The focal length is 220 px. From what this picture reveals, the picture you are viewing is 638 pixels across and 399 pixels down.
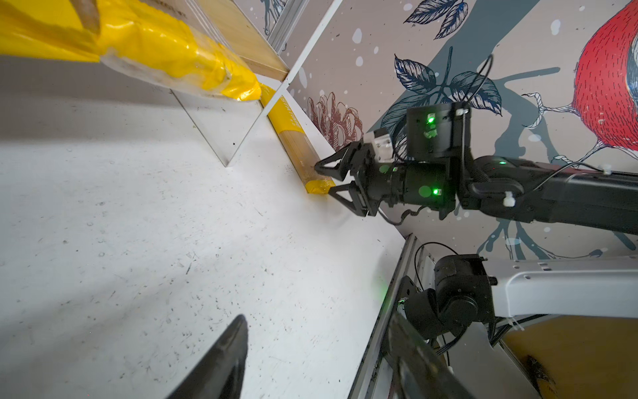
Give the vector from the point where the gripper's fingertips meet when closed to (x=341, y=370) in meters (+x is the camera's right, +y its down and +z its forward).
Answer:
(0.029, 0.145, 0.173)

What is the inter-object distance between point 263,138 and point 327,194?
16.7cm

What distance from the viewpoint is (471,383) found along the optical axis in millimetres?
409

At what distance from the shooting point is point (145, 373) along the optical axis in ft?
0.539

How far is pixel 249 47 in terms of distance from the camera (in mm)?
226

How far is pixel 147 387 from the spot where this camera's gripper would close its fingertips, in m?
0.159

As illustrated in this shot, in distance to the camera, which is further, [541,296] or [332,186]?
[332,186]

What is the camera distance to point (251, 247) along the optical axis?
28.5cm

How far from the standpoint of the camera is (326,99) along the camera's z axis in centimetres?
71.9

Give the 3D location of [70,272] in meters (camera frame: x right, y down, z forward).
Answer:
(-0.187, 0.055, 0.170)

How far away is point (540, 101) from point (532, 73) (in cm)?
5.7

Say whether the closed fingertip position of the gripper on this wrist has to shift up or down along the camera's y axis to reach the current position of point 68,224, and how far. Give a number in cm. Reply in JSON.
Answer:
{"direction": "up", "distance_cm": 2.8}

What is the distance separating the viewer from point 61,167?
0.204 m

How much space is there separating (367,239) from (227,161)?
31.3 centimetres

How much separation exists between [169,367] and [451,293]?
0.332m

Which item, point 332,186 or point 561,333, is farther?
point 561,333

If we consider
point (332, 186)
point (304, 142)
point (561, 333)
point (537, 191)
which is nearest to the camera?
point (537, 191)

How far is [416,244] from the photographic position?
25.43 inches

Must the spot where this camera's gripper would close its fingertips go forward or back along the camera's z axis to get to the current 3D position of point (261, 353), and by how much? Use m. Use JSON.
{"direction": "forward", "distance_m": 0.127}

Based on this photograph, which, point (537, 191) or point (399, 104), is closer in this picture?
point (537, 191)

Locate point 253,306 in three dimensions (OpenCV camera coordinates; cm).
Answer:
(-7.0, 11.3, 24.4)

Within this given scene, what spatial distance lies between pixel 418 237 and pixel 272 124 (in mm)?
512

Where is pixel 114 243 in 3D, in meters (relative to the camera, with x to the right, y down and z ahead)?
(-0.179, 0.040, 0.197)

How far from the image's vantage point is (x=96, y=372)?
15.0 centimetres

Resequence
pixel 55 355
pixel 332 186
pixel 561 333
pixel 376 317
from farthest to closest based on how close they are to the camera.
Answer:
pixel 561 333 → pixel 332 186 → pixel 376 317 → pixel 55 355

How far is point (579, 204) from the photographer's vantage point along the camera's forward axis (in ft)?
0.772

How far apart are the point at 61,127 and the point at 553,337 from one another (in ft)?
3.404
